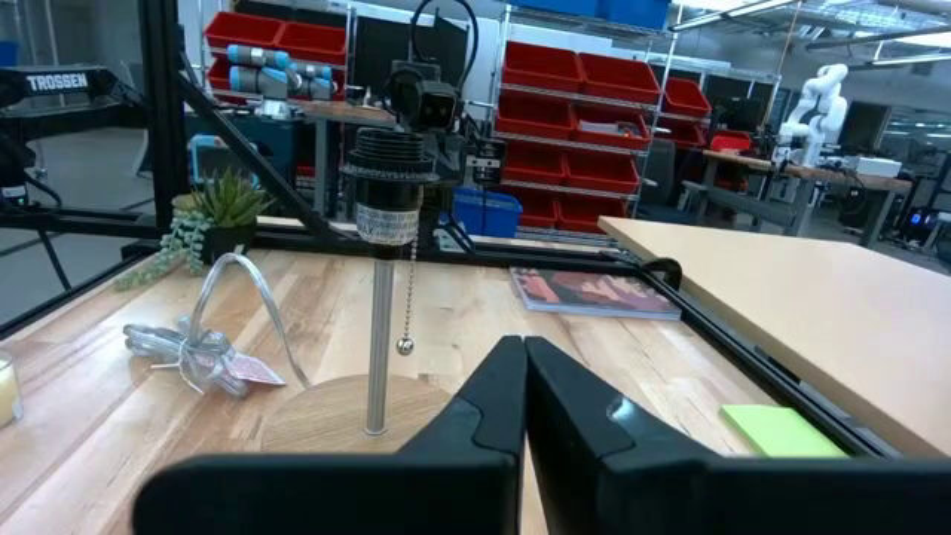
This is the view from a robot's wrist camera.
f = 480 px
The distance from the gripper fingertips to the ribbed socket @ (390, 182) is what, in metres? Answer in JSON.
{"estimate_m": 0.156}

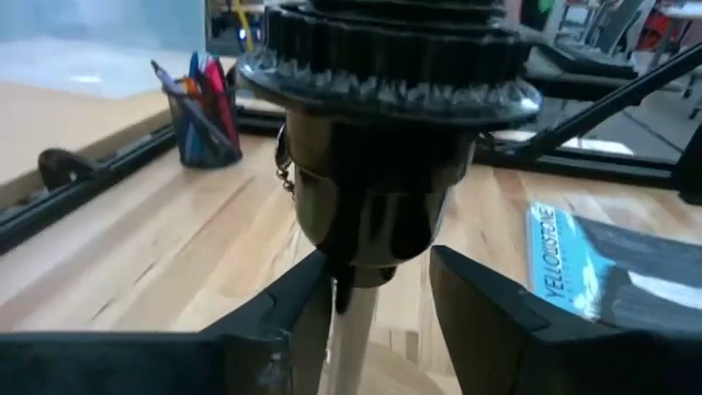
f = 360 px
The distance from the gripper fingertips to the socket @ (378, 132) is what, in metres? Answer in JSON.
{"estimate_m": 0.053}

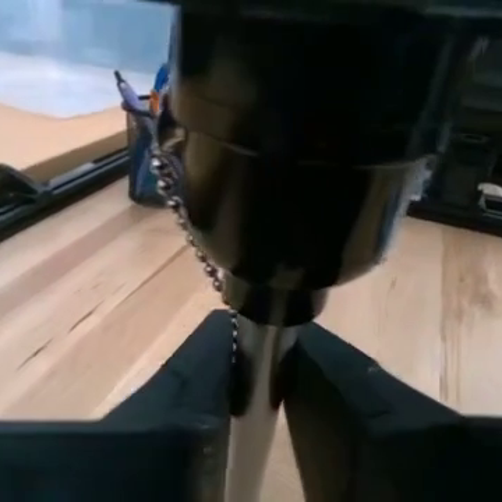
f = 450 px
The distance from the gripper fingertips to the dark socket @ (306, 154) is what, in metres? Answer in JSON.
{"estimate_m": 0.061}

